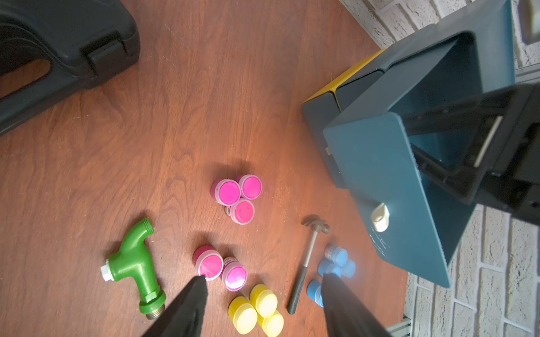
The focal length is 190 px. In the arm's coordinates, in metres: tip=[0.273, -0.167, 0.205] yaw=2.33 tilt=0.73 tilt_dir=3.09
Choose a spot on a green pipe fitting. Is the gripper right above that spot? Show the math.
Green pipe fitting: pixel (128, 263)
Where the gripper would land: (188, 214)
Gap right in the picture: about -0.065 m
Gap up in the picture: about -0.041 m
Picture right, in the arm's axes = (cos(yaw), sin(yaw)) = (cos(2.33), sin(2.33)) = (-0.688, 0.725)
Picture up, in the arm's axes = (-sin(yaw), cos(yaw)) = (-0.725, -0.688)
Move = gap right * picture right + gap up * picture up = -0.065 * (-0.688, 0.725) + (-0.041) * (-0.725, -0.688) = (0.074, -0.019) m
Target = tip + move = (0.273, -0.167) + (0.074, -0.019) = (0.347, -0.186) m
Length of the move = sqrt(0.074^2 + (-0.019)^2) = 0.076 m
Lined up (within 0.02 m)? 0.076 >= 0.02, so no
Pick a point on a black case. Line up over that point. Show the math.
Black case: pixel (83, 34)
Where the gripper would land: (188, 214)
Gap right in the picture: about -0.092 m
Gap up in the picture: about 0.156 m
Picture right, in the arm's axes = (cos(yaw), sin(yaw)) = (cos(2.33), sin(2.33)) = (-0.688, 0.725)
Picture up, in the arm's axes = (-sin(yaw), cos(yaw)) = (-0.725, -0.688)
Move = gap right * picture right + gap up * picture up = -0.092 * (-0.688, 0.725) + 0.156 * (-0.725, -0.688) = (-0.050, -0.174) m
Target = tip + move = (0.273, -0.167) + (-0.050, -0.174) = (0.223, -0.341) m
Length of the move = sqrt((-0.050)^2 + (-0.174)^2) = 0.181 m
Lined up already (within 0.02 m)? 0.181 >= 0.02, so no
